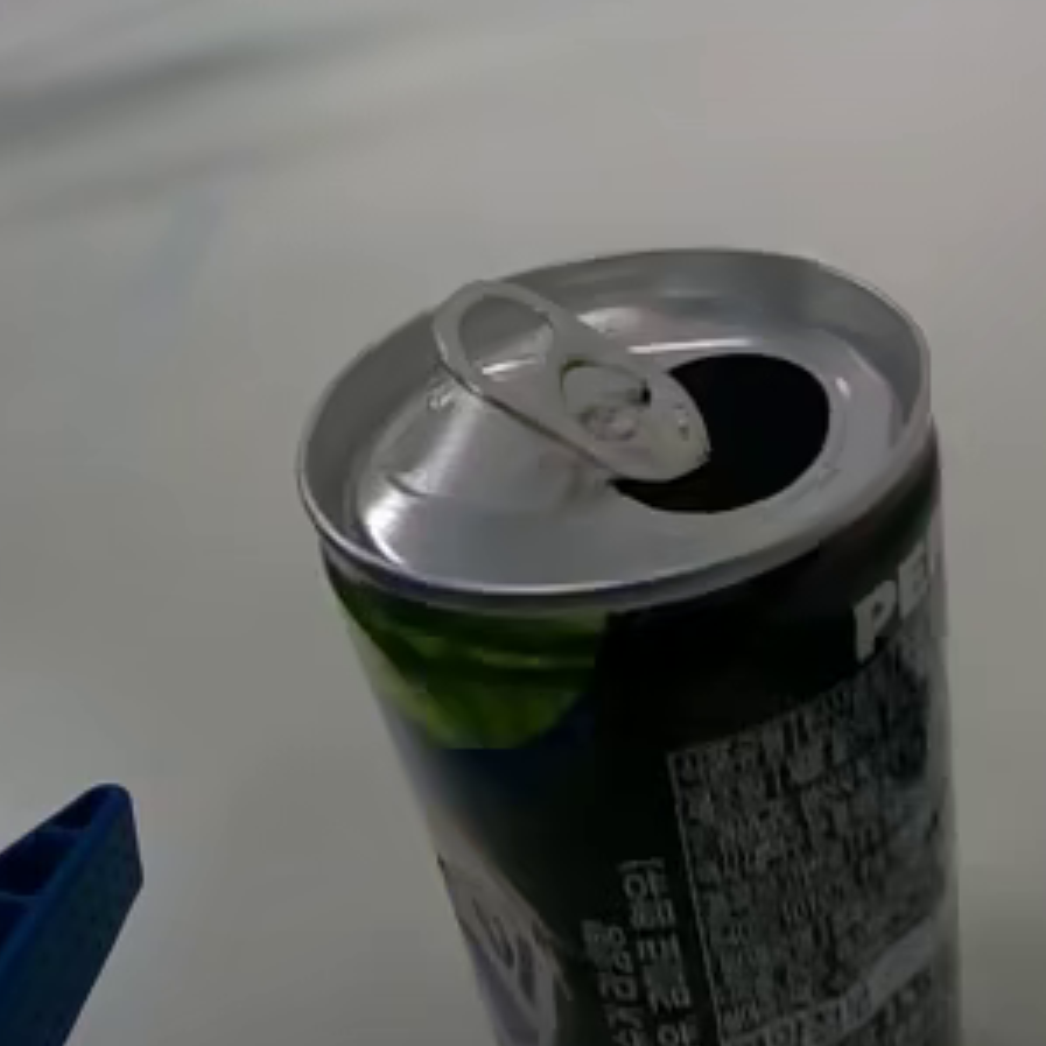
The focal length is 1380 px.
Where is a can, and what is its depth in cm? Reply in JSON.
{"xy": [669, 834], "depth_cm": 10.3}
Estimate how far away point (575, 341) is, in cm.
11.7
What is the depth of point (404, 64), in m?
0.58
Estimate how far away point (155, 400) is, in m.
0.35
